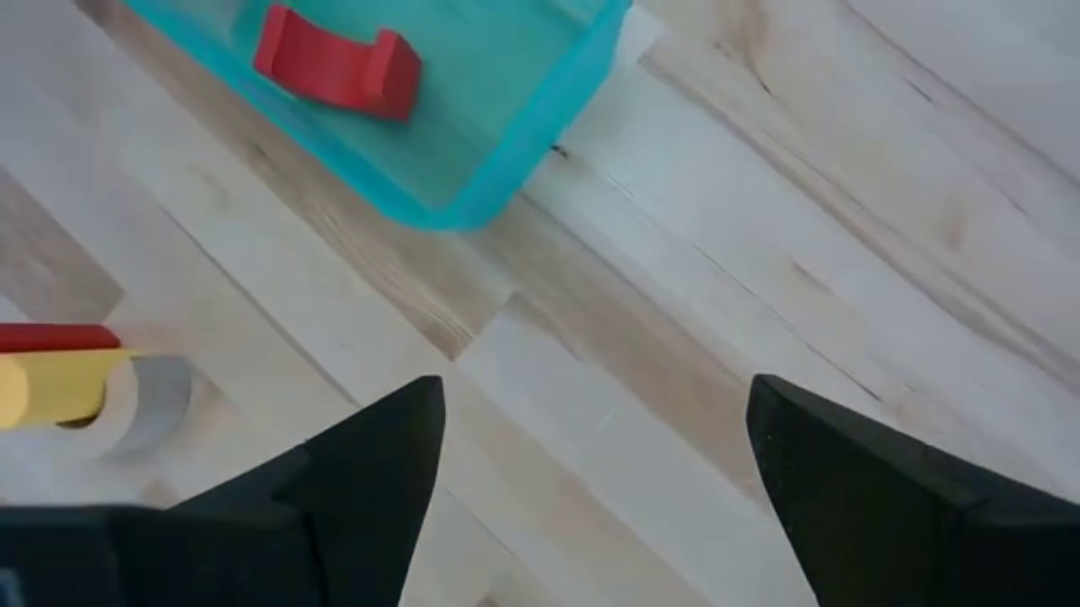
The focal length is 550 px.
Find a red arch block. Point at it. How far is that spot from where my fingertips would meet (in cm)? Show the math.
Where the fingertips would meet: at (602, 398), depth ~ 10.9 cm
Red arch block: at (338, 63), depth ~ 23.8 cm
Forward = object depth - fingertip depth = 23.8 - 10.9 = 12.9 cm
Right of the fingertips ~ -10.4 cm
Down from the fingertips ~ -12.6 cm
Straight-line distance = sqrt(forward**2 + right**2 + down**2) = sqrt(12.9**2 + (-10.4)**2 + (-12.6)**2) = 20.8 cm
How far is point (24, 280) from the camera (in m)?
0.275
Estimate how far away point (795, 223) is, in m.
0.229
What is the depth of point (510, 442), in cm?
24.0
